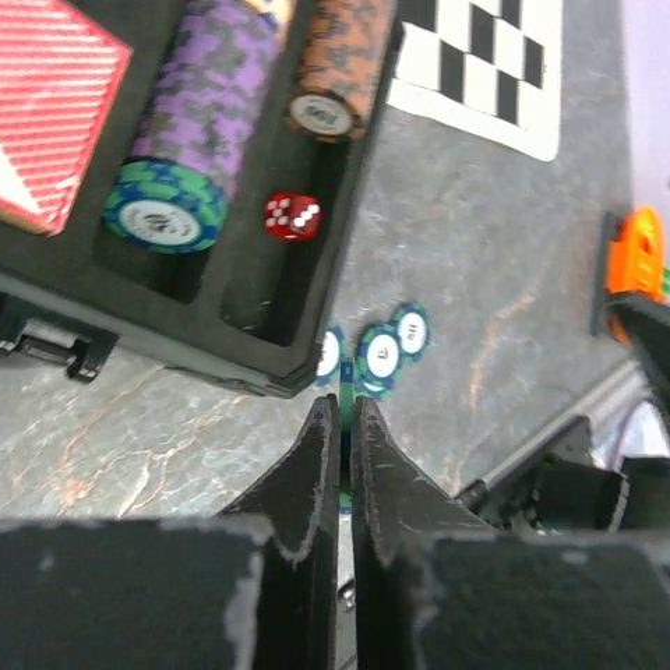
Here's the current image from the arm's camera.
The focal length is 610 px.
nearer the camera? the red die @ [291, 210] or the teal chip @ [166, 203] The teal chip, I think.
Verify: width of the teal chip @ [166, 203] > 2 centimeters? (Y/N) Y
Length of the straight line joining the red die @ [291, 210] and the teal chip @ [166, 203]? It comes to 71 millimeters.
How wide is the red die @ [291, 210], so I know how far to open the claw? That'd be about 24 millimeters.
